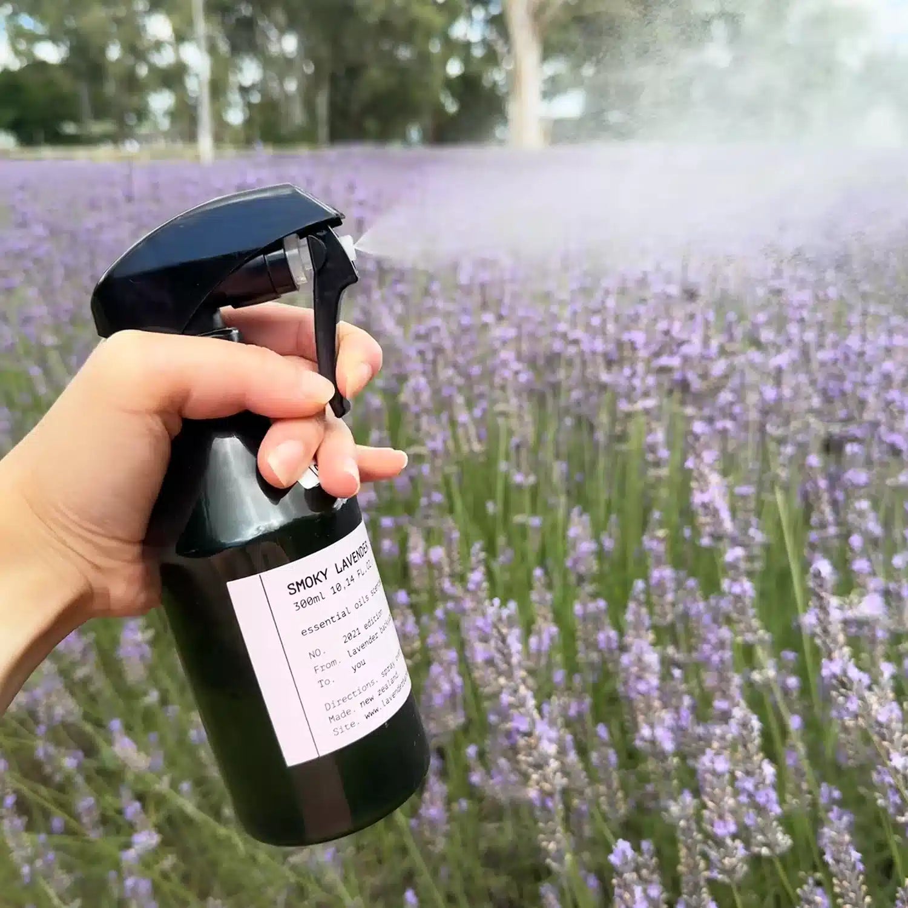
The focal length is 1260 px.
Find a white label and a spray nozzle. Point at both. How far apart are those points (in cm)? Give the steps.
White label: at (323, 646), depth ≈ 39.7 cm
Spray nozzle: at (233, 270), depth ≈ 38.5 cm
Offset across the image ≈ 11.9 cm
Depth offset = 39.7 − 38.5 = 1.2 cm
Straight-line distance = √(offset across the image² + depth offset²) = √(11.9² + 1.2²) = 12.0 cm
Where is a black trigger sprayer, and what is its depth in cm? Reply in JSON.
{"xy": [269, 543], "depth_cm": 39.0}
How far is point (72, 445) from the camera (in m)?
0.430
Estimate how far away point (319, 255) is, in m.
0.394
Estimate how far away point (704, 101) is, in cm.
55.5
